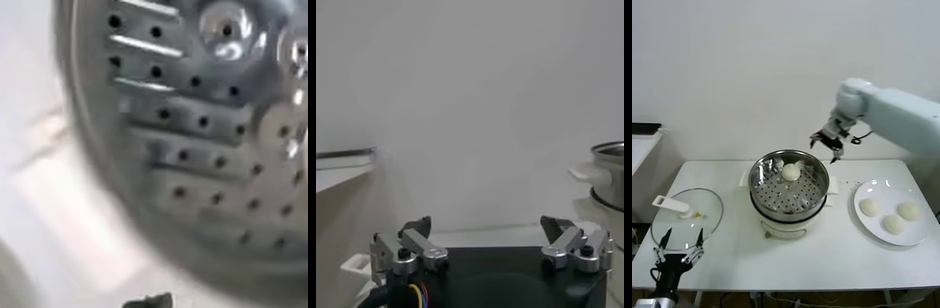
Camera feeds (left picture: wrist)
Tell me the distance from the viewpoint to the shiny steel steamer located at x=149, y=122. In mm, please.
333 millimeters
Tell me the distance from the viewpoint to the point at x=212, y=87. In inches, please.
13.3 inches
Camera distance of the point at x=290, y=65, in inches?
13.5 inches
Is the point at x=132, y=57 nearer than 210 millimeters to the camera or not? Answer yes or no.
No
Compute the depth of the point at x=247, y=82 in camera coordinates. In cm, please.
34.0 centimeters
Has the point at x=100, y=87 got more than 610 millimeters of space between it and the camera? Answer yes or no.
No
